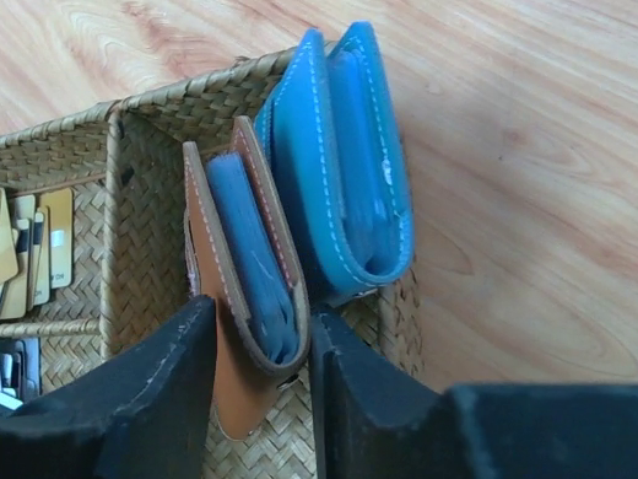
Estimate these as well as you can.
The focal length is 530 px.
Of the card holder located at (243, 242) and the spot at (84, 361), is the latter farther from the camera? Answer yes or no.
Yes.

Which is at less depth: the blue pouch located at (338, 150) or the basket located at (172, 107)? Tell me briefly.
The nearer one is the blue pouch.

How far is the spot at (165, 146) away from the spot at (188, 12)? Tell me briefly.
I'd say 92 millimeters.

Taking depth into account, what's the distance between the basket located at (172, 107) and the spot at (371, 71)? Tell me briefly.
Estimated: 89 millimeters.

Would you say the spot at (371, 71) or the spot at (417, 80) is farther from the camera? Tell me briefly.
The spot at (417, 80) is further.

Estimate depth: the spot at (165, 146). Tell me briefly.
Around 224 millimeters.

